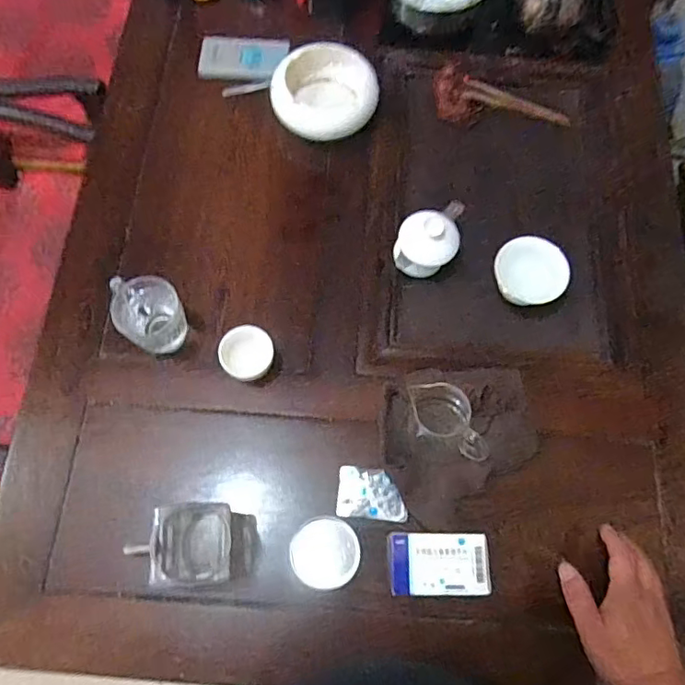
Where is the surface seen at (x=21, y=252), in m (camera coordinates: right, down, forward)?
(-0.585, -0.164, 1.035)

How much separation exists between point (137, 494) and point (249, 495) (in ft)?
0.41

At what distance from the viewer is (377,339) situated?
0.73m

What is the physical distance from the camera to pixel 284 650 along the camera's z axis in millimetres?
619

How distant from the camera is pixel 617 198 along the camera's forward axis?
2.653 ft

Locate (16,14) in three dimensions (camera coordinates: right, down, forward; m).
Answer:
(-0.686, -0.690, 1.194)

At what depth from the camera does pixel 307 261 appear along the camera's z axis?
76.1 cm

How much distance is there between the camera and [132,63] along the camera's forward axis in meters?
0.84

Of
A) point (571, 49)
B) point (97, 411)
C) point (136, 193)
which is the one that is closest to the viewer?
point (97, 411)

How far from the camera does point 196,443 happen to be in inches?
26.69

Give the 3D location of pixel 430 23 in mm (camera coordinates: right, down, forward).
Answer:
(137, -497, 884)

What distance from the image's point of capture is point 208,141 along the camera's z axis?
0.81 meters

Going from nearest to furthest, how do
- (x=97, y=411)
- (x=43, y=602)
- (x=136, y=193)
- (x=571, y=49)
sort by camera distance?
(x=43, y=602) → (x=97, y=411) → (x=136, y=193) → (x=571, y=49)

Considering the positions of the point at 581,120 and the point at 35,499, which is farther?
the point at 581,120

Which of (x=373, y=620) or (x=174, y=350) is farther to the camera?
(x=174, y=350)

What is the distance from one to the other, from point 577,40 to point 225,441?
2.609ft

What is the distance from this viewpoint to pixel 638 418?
0.70 meters

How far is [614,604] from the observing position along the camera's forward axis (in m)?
0.55

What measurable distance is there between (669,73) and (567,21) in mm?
513

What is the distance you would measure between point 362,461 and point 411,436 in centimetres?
6.6

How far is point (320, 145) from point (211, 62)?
0.21 meters

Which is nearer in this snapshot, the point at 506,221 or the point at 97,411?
the point at 97,411

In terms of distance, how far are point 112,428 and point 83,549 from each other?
0.14 m
